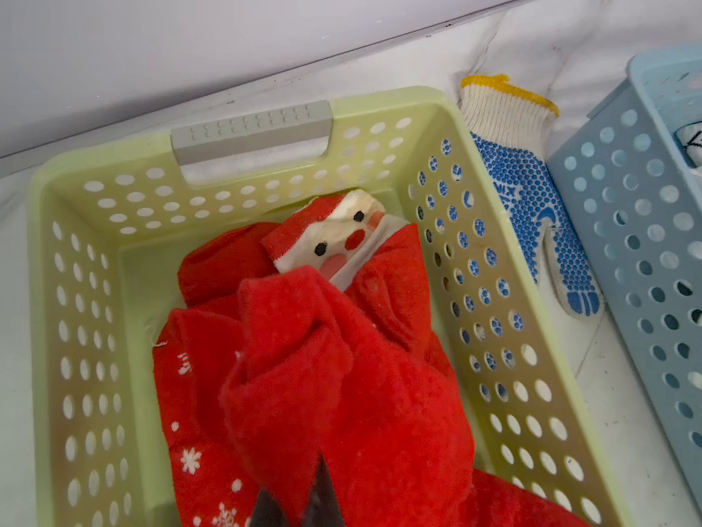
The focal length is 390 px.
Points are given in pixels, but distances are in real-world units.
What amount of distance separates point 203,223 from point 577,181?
0.805 ft

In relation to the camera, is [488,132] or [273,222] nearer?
[273,222]

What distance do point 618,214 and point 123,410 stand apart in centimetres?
30.5

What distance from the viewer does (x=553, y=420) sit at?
0.608 ft

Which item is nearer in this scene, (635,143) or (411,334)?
(411,334)

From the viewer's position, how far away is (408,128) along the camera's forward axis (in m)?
0.22

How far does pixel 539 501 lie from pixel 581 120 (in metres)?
0.27

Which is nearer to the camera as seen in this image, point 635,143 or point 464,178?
point 464,178

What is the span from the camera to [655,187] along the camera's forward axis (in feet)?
0.76

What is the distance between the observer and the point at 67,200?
0.17 metres

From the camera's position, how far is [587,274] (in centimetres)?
28.6

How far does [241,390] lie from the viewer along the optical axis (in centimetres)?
8.4

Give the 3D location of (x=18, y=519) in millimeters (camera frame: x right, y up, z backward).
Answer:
(-174, -125, -189)

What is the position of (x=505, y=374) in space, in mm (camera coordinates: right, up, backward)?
(75, -51, -210)

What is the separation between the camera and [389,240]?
217 millimetres

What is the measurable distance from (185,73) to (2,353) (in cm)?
20.9

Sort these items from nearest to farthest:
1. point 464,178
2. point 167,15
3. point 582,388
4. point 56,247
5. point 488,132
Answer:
point 56,247
point 464,178
point 167,15
point 582,388
point 488,132

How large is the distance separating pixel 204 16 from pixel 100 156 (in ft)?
0.44

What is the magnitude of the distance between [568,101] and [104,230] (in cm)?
35.1

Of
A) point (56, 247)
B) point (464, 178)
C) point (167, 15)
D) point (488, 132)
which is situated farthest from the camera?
point (488, 132)

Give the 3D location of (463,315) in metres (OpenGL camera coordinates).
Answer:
(0.062, -0.027, -0.235)

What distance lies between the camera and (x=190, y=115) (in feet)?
0.91

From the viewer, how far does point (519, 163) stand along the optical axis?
0.30 metres
